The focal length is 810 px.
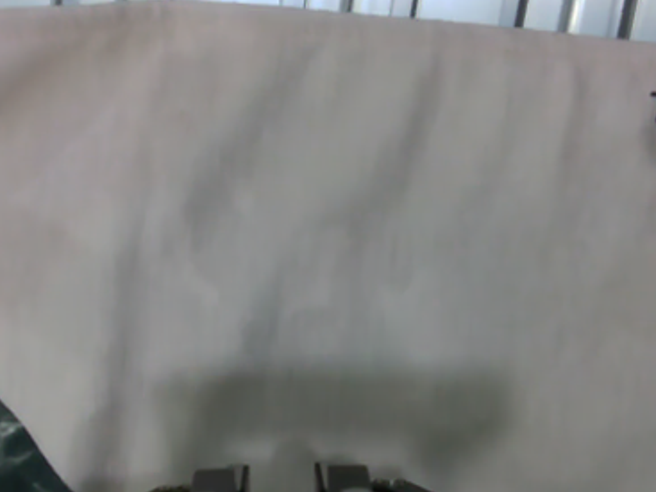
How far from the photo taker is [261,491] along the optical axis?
1.013 feet

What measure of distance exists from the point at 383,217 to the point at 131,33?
11.1 cm

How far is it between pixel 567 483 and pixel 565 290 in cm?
7.6

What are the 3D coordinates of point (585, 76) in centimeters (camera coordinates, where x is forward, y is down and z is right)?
(29.8, -6.1, 9.3)

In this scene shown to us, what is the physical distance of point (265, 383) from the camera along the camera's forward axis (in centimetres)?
30.3

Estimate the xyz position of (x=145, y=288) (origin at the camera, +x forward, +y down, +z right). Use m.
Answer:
(0.295, 0.016, -0.067)

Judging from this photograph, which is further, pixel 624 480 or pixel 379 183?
pixel 624 480

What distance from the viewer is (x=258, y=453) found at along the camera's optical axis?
0.307m

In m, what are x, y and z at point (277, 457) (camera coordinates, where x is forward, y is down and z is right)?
(0.307, 0.081, -0.019)

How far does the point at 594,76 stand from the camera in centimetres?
29.8

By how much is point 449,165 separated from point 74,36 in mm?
139

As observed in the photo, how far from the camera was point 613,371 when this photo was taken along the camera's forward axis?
31.3cm

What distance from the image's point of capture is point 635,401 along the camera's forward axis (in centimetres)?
31.5

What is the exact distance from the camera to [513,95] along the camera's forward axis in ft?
0.975

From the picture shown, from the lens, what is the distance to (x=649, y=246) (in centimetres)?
30.8

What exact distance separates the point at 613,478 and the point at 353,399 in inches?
4.22

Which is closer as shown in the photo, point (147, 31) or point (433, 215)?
point (147, 31)

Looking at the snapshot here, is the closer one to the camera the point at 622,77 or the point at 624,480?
the point at 622,77

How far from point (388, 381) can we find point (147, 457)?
0.096 metres

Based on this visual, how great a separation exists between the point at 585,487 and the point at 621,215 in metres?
0.106

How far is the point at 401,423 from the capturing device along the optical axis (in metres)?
0.310
